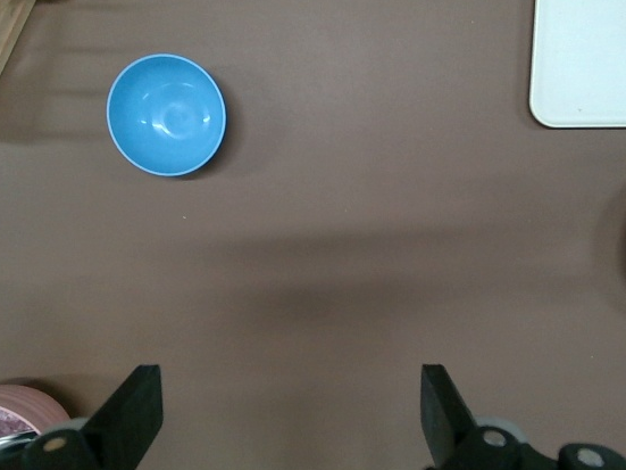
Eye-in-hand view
Q: Am I right that the blue bowl is wider than 7 inches?
A: no
Q: What's the distance from my viewpoint to the blue bowl? No need to be exact.
A: 21 inches
